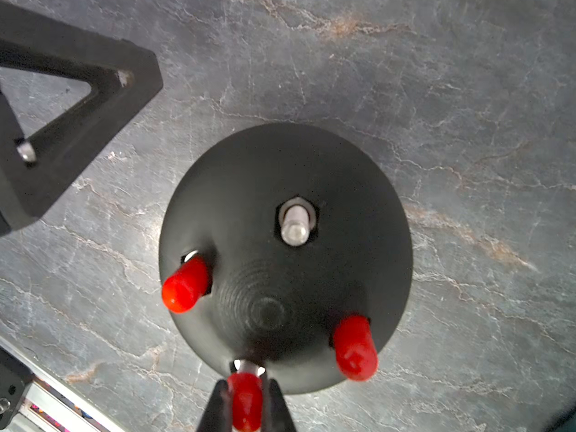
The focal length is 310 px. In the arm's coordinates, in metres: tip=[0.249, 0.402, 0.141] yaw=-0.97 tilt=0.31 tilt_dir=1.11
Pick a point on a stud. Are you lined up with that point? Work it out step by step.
Stud: at (246, 364)
Where the gripper would land: (244, 400)
Offset right in the image ≈ -0.001 m
Offset up in the image ≈ 0.006 m
Image right, in the arm's axes = (cos(yaw), sin(yaw)) = (cos(-0.97), sin(-0.97)) = (0.565, -0.825)
Image up, in the arm's axes = (-sin(yaw), cos(yaw)) = (0.825, 0.565)
Move = offset right × image right + offset up × image up = -0.001 × (0.565, -0.825) + 0.006 × (0.825, 0.565) = (0.004, 0.004) m
Goal = tip + move = (0.249, 0.402) + (0.004, 0.004) = (0.253, 0.406) m
Distance to move = √(0.004² + 0.004²) = 0.006 m
Lined up (within 0.02 m)? 0.006 < 0.02, so yes
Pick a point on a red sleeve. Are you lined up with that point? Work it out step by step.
Red sleeve: at (246, 404)
Where the gripper would land: (244, 400)
Offset right in the image ≈ 0.001 m
Offset up in the image ≈ 0.004 m
Image right, in the arm's axes = (cos(yaw), sin(yaw)) = (cos(-0.97), sin(-0.97)) = (0.565, -0.825)
Image up, in the arm's axes = (-sin(yaw), cos(yaw)) = (0.825, 0.565)
Move = offset right × image right + offset up × image up = 0.001 × (0.565, -0.825) + 0.004 × (0.825, 0.565) = (0.004, 0.001) m
Goal = tip + move = (0.249, 0.402) + (0.004, 0.001) = (0.253, 0.403) m
Distance to move = √(0.004² + 0.001²) = 0.004 m
Lined up (within 0.02 m)? 0.004 < 0.02, so yes
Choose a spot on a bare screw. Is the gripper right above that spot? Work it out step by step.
Bare screw: at (295, 224)
Where the gripper would land: (244, 400)
Offset right in the image ≈ 0.014 m
Offset up in the image ≈ 0.050 m
Image right, in the arm's axes = (cos(yaw), sin(yaw)) = (cos(-0.97), sin(-0.97)) = (0.565, -0.825)
Image up, in the arm's axes = (-sin(yaw), cos(yaw)) = (0.825, 0.565)
Move = offset right × image right + offset up × image up = 0.014 × (0.565, -0.825) + 0.050 × (0.825, 0.565) = (0.049, 0.017) m
Goal = tip + move = (0.249, 0.402) + (0.049, 0.017) = (0.298, 0.419) m
Distance to move = √(0.049² + 0.017²) = 0.052 m
Lined up (within 0.02 m)? 0.052 ≥ 0.02, so no
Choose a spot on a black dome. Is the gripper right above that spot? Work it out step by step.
Black dome: at (300, 280)
Where the gripper would land: (244, 400)
Offset right in the image ≈ 0.016 m
Offset up in the image ≈ 0.033 m
Image right, in the arm's axes = (cos(yaw), sin(yaw)) = (cos(-0.97), sin(-0.97)) = (0.565, -0.825)
Image up, in the arm's axes = (-sin(yaw), cos(yaw)) = (0.825, 0.565)
Move = offset right × image right + offset up × image up = 0.016 × (0.565, -0.825) + 0.033 × (0.825, 0.565) = (0.036, 0.005) m
Goal = tip + move = (0.249, 0.402) + (0.036, 0.005) = (0.285, 0.407) m
Distance to move = √(0.036² + 0.005²) = 0.036 m
Lined up (within 0.02 m)? 0.036 ≥ 0.02, so no
